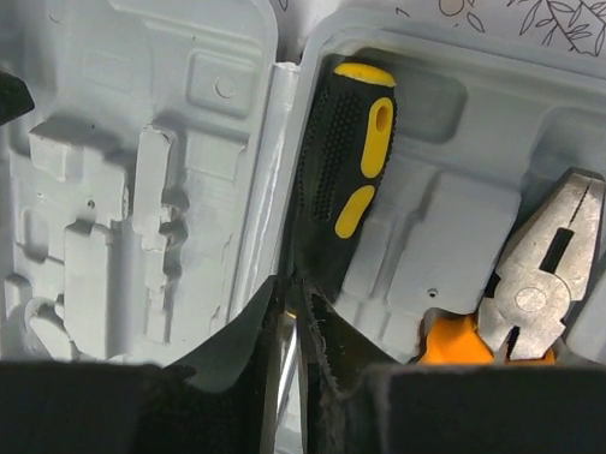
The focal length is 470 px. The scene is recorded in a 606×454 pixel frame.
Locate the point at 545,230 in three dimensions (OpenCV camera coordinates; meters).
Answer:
(0.068, 0.001, 0.132)

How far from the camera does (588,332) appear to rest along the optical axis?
0.465 feet

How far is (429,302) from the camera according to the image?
152mm

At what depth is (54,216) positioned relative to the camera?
20.4 cm

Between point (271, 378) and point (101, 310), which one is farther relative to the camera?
point (101, 310)

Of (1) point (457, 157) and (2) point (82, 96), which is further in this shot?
(2) point (82, 96)

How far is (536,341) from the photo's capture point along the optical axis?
142mm

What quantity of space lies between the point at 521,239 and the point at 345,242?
5.1cm

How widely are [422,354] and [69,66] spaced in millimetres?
174

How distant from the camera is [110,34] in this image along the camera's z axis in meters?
0.174

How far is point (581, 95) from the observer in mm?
137

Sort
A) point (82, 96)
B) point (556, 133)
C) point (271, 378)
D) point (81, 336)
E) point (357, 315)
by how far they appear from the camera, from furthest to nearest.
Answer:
point (81, 336) > point (82, 96) > point (357, 315) > point (556, 133) > point (271, 378)

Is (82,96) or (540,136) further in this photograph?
(82,96)

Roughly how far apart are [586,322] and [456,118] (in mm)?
73

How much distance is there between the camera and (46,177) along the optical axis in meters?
0.197

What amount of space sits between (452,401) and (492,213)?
12.0cm

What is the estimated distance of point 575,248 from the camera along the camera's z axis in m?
0.130

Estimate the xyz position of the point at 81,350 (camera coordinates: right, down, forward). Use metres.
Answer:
(-0.101, 0.056, 0.212)

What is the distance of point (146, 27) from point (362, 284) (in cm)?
12.0

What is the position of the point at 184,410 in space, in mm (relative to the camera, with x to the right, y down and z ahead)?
(-9, 14, 36)

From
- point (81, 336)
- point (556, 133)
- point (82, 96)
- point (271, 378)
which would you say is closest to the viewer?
point (271, 378)

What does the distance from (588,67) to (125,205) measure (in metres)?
0.161

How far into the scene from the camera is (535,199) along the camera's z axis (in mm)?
142
